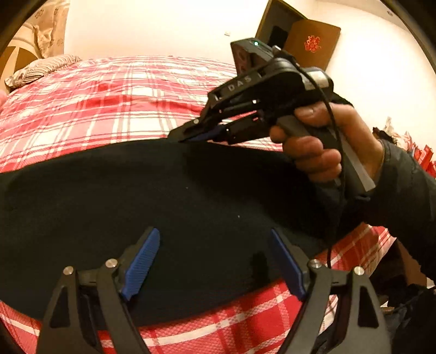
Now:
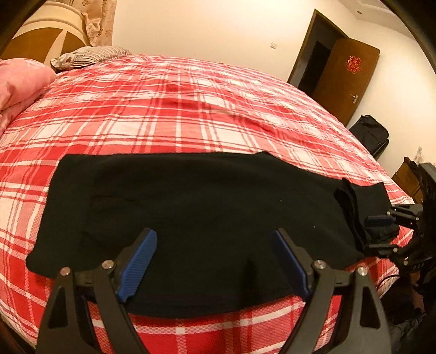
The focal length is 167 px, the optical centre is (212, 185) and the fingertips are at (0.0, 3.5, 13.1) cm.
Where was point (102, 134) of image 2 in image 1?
[27, 148]
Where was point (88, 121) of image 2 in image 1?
[20, 138]
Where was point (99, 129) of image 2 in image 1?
[26, 144]
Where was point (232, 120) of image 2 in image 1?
[154, 107]
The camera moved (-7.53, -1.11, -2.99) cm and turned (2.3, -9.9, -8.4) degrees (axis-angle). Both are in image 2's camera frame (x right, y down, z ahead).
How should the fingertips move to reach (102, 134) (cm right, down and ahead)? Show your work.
Match in image 1: (27, 148)
Lens distortion: too large to triangulate
Depth by eye: about 19.9 cm
Right of the camera: about -16.2 cm
Down from the camera: about -7.6 cm
From the fingertips = (right, down, depth) - fingertips = (-16.2, -7.6, 19.9) - (0.0, 3.5, 13.1) = (-16.2, -11.1, 6.8) cm
Between the fingers? no
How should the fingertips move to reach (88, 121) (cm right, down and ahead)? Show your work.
Match in image 1: (20, 138)
Lens distortion: too large to triangulate
Depth by eye: about 21.1 cm
Right of the camera: about -21.3 cm
Down from the camera: about -10.9 cm
From the fingertips = (right, down, depth) - fingertips = (-21.3, -10.9, 21.1) - (0.0, 3.5, 13.1) = (-21.3, -14.4, 8.0) cm
Between the fingers? no
